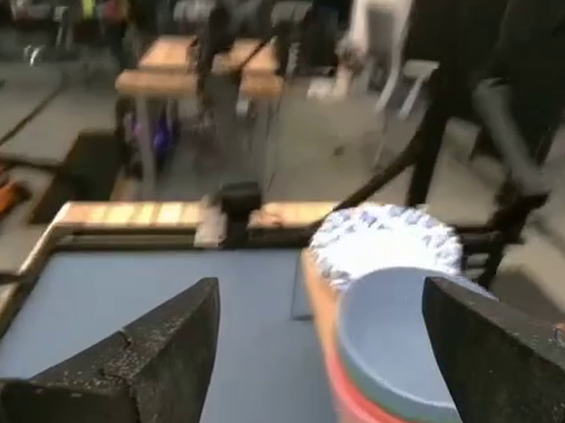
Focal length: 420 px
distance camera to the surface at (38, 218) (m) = 2.57
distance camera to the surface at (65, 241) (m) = 0.87
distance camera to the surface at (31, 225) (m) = 2.51
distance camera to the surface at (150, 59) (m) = 2.46
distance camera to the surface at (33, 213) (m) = 2.61
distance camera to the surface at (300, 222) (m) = 1.02
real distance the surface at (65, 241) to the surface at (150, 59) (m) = 1.87
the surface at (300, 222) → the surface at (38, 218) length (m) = 2.19
